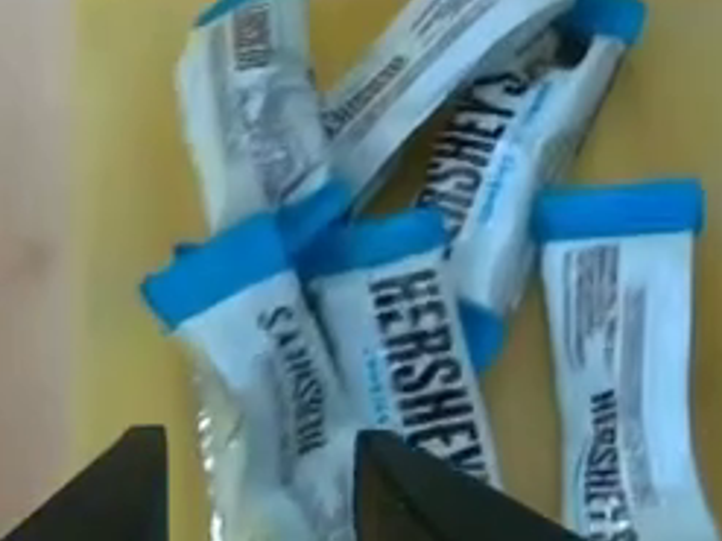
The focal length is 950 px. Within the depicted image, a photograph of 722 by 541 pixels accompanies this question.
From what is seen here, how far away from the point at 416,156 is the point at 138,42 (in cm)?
8.2

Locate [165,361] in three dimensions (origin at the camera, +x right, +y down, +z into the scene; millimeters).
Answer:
(-47, 22, 222)

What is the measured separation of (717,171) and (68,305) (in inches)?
6.02

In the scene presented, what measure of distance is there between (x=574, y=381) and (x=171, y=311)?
8.3 cm

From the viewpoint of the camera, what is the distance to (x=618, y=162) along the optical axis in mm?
233

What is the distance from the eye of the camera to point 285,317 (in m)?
0.190

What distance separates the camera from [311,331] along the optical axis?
19.4 cm

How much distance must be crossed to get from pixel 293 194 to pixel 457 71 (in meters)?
0.047

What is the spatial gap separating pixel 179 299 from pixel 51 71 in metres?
0.099

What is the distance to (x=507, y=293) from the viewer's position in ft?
0.697

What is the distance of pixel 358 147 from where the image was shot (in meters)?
0.217

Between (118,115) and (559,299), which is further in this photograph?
(118,115)

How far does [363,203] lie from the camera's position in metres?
0.224

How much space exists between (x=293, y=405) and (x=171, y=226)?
0.069 meters

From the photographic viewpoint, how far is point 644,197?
0.699 feet

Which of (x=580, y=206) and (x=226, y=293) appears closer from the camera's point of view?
(x=226, y=293)

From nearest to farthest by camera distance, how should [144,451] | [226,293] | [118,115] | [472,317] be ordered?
[144,451]
[226,293]
[472,317]
[118,115]

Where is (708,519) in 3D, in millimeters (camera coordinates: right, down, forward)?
(62, 46, 186)

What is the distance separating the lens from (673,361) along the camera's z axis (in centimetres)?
19.5

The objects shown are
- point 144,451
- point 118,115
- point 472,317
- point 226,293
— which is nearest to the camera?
point 144,451

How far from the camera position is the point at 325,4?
0.825 ft

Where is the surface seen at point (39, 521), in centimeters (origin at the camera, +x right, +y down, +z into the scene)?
(-2.7, 2.1, 7.5)

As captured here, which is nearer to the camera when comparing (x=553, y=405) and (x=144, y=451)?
(x=144, y=451)
